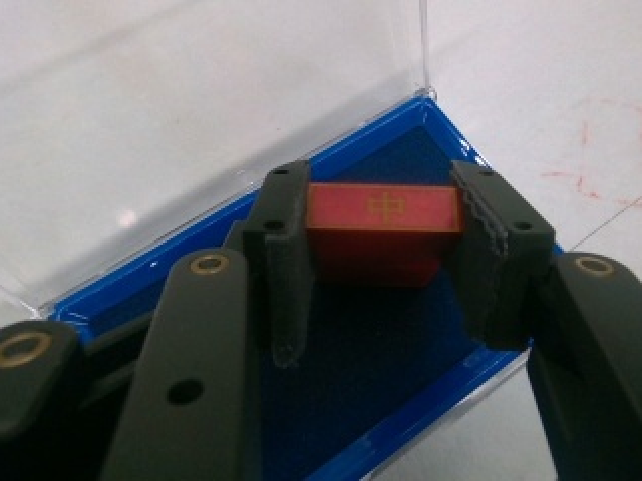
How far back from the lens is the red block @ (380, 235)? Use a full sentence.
The z-distance from the camera to the red block @ (380, 235) is 9.6 cm.

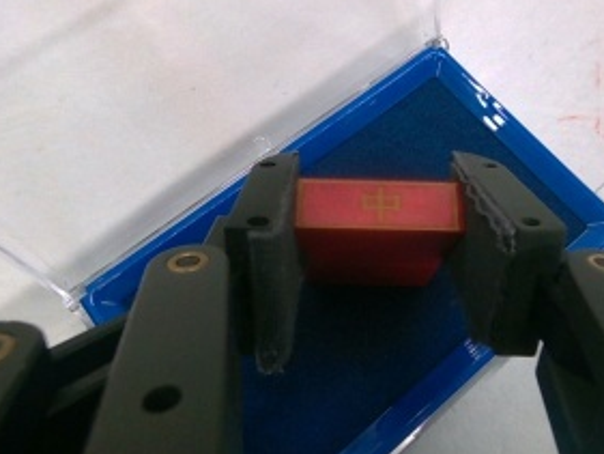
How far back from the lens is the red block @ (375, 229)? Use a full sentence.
The z-distance from the camera to the red block @ (375, 229) is 9.7 cm.

